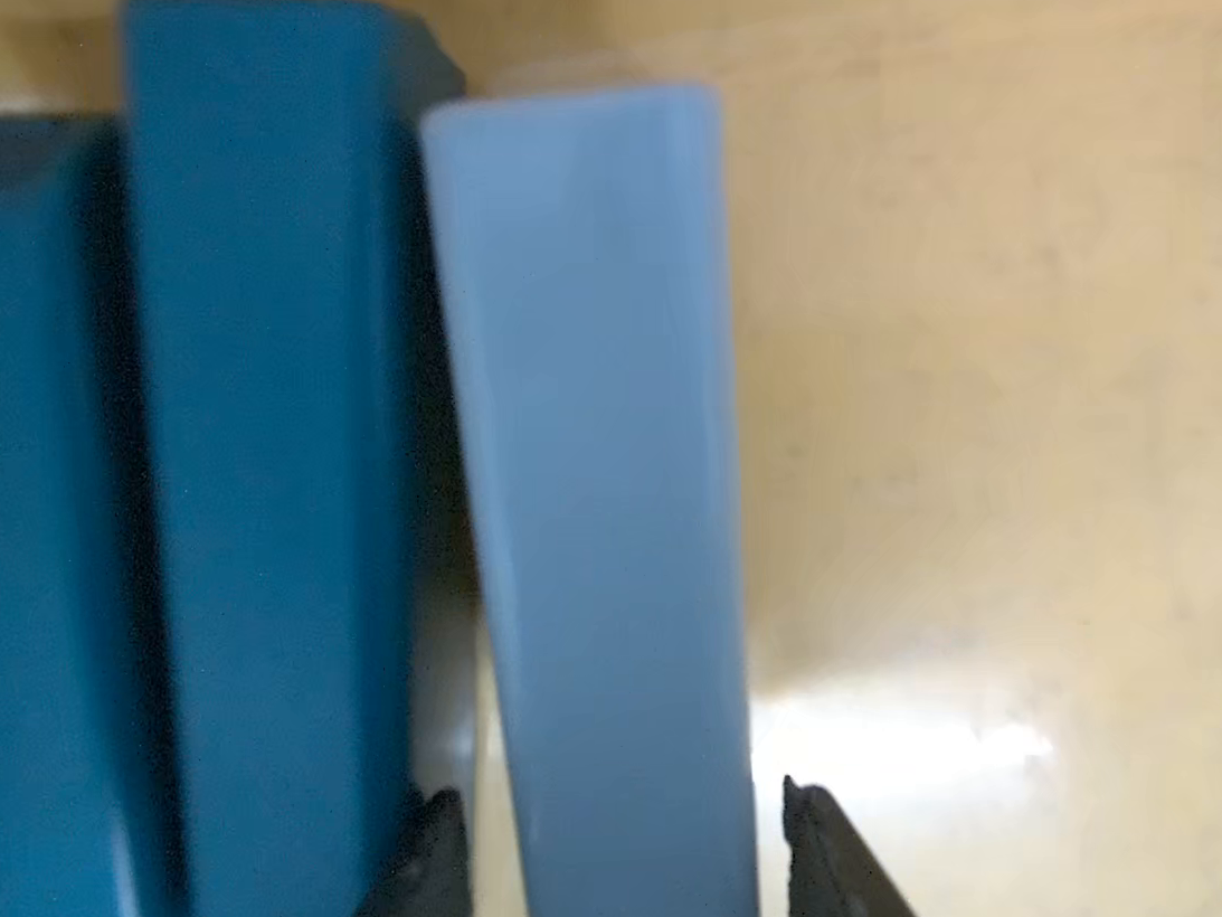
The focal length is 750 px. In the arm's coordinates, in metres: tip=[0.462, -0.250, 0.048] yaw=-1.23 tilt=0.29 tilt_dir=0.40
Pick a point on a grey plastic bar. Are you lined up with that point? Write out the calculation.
Grey plastic bar: pixel (603, 481)
Spot straight below the gripper: (627, 818)
Gap right in the picture ≈ -0.001 m
Gap up in the picture ≈ 0.047 m
Picture right, in the arm's axes = (cos(yaw), sin(yaw)) = (cos(-1.23), sin(-1.23)) = (0.334, -0.942)
Picture up, in the arm's axes = (-sin(yaw), cos(yaw)) = (0.942, 0.334)
Move = gap right * picture right + gap up * picture up = -0.001 * (0.334, -0.942) + 0.047 * (0.942, 0.334) = (0.044, 0.017) m
Target = tip + move = (0.462, -0.250) + (0.044, 0.017) = (0.506, -0.233) m
Length of the move = sqrt(0.044^2 + 0.017^2) = 0.047 m
Lined up (within 0.02 m)? 0.047 >= 0.02, so no
